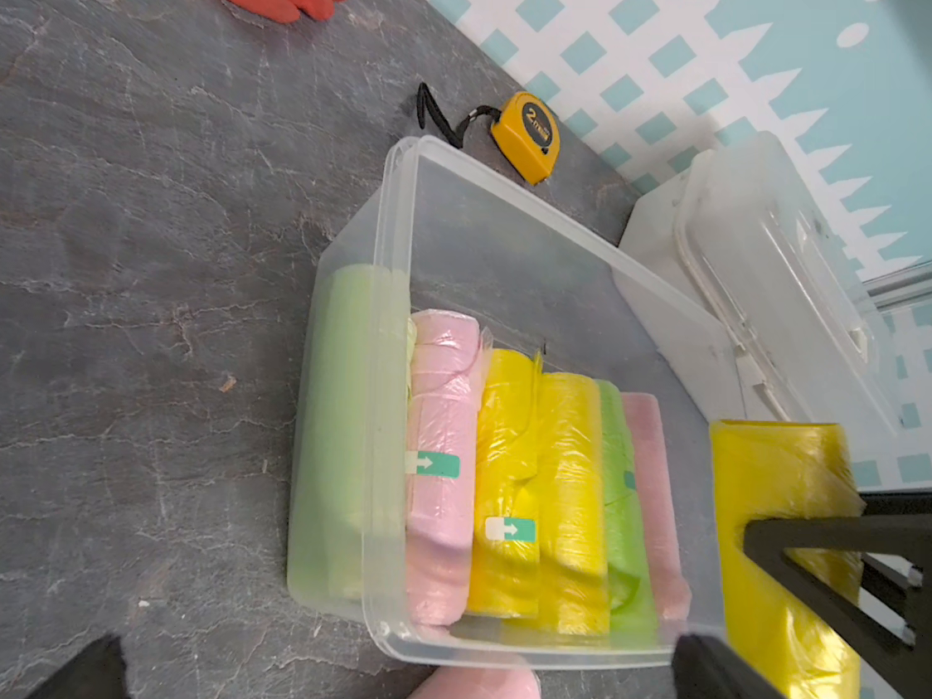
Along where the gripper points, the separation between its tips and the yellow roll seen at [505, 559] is 14 cm.
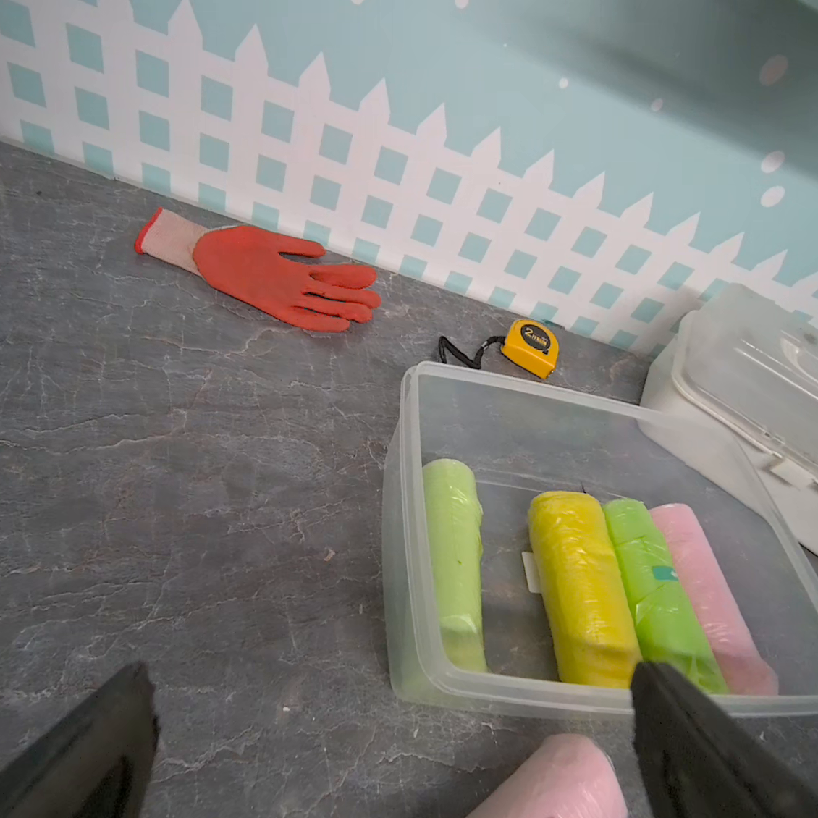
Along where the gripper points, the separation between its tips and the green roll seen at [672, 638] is 16 cm.
